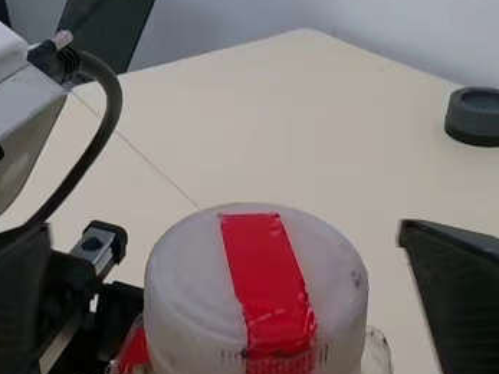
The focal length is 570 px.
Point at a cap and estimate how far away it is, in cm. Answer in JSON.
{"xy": [253, 309], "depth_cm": 7.5}
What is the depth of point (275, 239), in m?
0.086
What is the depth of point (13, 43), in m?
0.107
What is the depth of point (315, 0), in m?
0.767
